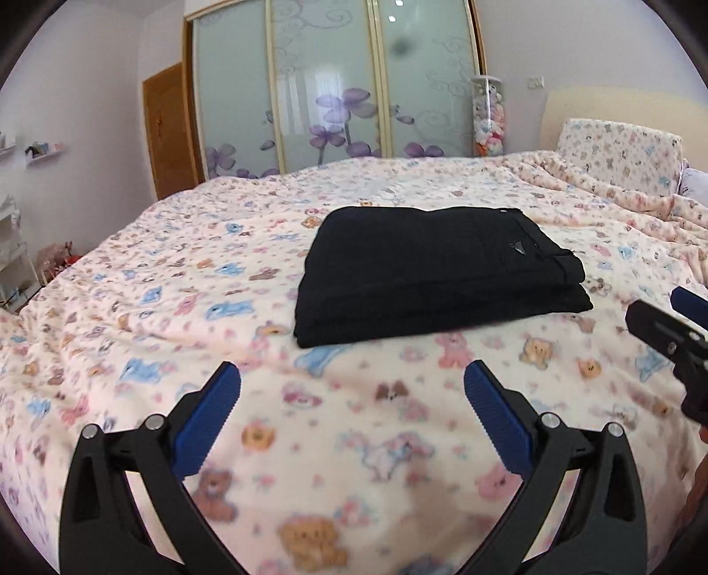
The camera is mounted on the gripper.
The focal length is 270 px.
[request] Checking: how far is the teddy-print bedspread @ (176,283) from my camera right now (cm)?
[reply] 33.7 cm.
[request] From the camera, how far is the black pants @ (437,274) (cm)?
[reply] 23.2 cm.
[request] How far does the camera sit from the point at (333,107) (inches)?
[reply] 68.7 in.
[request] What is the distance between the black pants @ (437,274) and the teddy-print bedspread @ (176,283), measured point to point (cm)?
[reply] 34.8 cm.
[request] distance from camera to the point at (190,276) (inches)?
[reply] 14.0 in.
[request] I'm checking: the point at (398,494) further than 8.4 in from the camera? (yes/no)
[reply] No.
